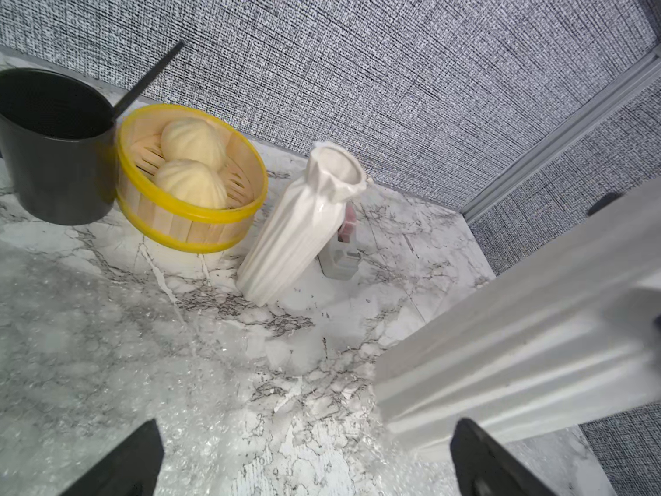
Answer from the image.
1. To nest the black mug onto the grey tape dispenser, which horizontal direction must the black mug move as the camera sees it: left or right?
Right.
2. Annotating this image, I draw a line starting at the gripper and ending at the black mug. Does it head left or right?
Left.
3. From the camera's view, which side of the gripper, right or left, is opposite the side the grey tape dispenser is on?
Left.
